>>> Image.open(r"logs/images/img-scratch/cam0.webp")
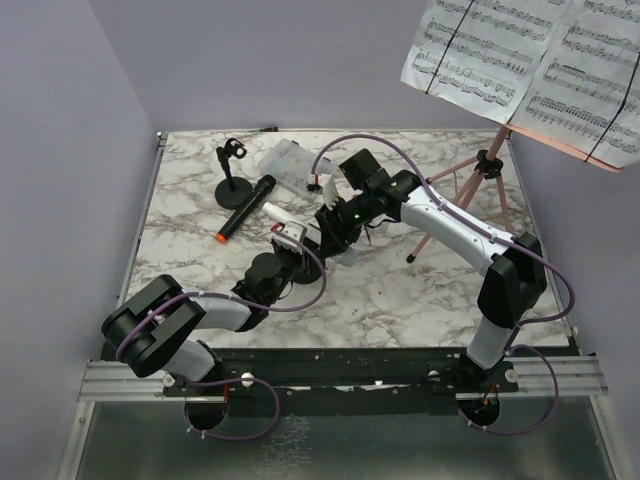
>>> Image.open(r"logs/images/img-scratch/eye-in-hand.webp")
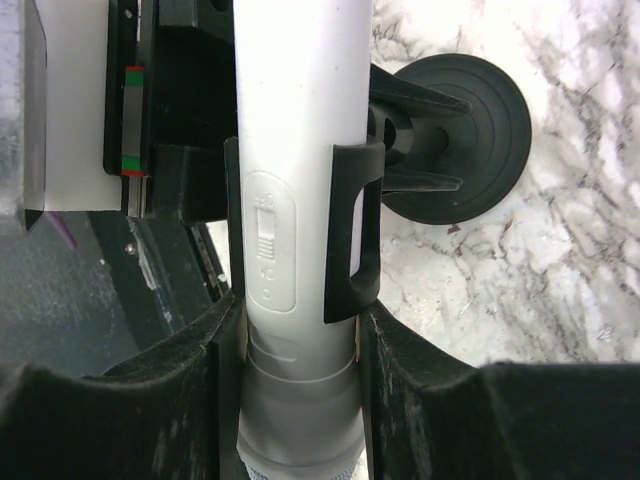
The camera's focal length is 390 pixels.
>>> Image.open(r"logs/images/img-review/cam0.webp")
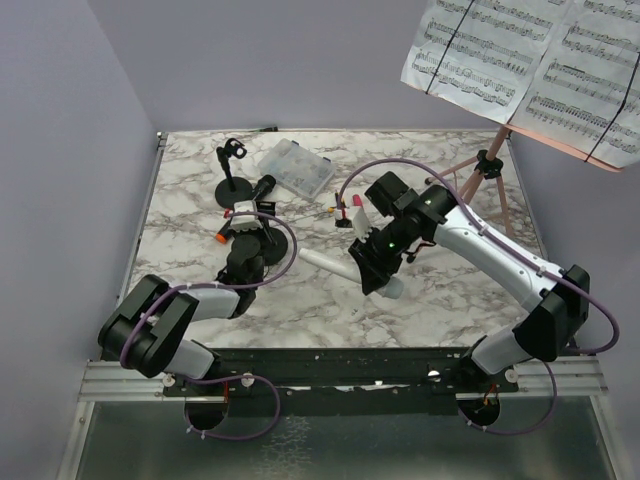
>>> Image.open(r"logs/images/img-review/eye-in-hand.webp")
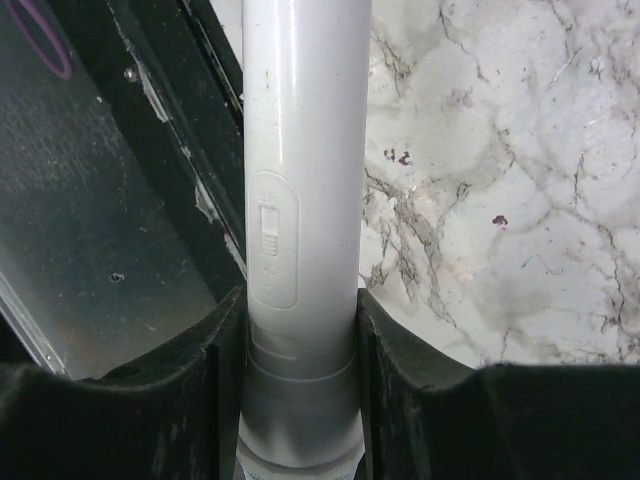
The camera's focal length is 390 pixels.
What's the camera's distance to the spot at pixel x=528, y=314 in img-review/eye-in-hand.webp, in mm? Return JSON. {"value_mm": 291}
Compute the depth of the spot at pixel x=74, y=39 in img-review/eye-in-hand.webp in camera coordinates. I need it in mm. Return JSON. {"value_mm": 355}
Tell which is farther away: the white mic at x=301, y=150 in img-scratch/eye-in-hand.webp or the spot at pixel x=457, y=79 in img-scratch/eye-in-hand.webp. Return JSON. {"value": "spot at pixel x=457, y=79 in img-scratch/eye-in-hand.webp"}
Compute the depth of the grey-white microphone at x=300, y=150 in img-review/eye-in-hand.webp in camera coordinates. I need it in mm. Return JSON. {"value_mm": 112}
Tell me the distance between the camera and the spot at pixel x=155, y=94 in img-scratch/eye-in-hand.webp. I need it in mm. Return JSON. {"value_mm": 106}
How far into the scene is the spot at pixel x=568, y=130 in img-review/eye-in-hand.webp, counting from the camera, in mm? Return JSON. {"value_mm": 236}
